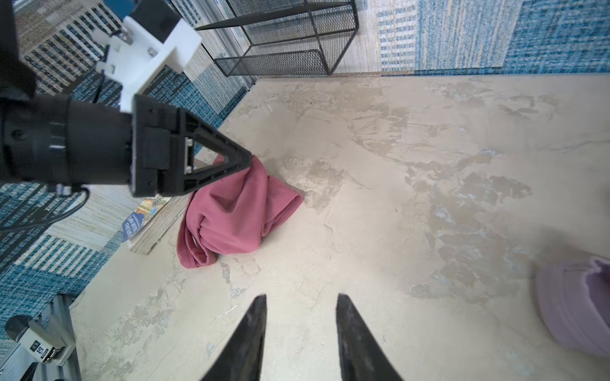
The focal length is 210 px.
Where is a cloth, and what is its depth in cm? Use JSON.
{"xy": [238, 208], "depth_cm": 30.3}
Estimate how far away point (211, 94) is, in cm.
65.3
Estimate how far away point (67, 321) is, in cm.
44.6
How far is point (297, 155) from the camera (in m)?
0.41
